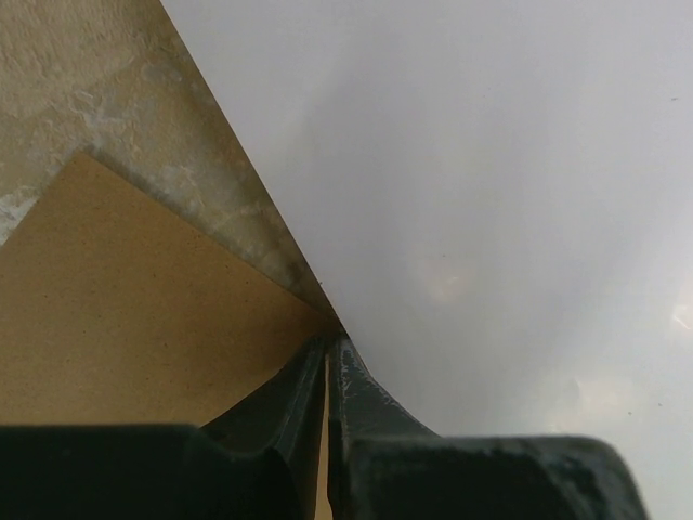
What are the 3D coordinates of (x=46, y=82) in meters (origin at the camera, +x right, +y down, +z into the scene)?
(-0.074, -0.043, 0.115)

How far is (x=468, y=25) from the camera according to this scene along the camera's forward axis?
0.130 metres

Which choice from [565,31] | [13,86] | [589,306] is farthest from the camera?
[589,306]

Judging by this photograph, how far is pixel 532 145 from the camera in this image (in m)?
0.141

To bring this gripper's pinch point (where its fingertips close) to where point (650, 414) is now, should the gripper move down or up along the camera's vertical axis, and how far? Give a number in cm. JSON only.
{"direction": "down", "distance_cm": 3.2}

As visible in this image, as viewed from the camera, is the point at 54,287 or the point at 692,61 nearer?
the point at 54,287

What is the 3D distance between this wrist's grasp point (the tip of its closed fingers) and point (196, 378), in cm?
4.3

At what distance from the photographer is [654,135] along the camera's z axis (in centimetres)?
14.8

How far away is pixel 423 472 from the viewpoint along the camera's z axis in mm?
32

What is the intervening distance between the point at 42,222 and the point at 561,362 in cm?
16.5

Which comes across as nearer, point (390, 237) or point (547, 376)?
point (390, 237)

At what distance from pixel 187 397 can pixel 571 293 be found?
0.425 ft

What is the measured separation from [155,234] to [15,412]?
0.064 meters

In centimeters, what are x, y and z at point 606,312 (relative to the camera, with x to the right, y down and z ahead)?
(9.1, 1.8, 15.9)

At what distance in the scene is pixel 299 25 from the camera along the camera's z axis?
122 millimetres

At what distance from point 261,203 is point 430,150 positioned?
52 mm

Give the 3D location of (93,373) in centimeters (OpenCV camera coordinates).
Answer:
(-7.3, 3.3, 13.5)

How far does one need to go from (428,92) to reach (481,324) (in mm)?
75

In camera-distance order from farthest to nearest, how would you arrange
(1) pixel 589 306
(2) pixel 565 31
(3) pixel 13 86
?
(1) pixel 589 306 > (2) pixel 565 31 > (3) pixel 13 86

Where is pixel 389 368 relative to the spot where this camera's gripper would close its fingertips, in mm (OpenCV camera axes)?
(20, 9, 5)

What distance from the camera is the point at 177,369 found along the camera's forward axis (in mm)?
142

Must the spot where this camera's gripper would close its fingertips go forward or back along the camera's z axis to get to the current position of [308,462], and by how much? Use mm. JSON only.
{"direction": "back", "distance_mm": 66}

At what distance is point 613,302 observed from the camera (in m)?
0.159

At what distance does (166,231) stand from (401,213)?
68mm

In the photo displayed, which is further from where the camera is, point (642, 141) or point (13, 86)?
point (642, 141)

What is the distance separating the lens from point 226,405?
0.151 m

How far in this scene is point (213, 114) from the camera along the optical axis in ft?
0.421
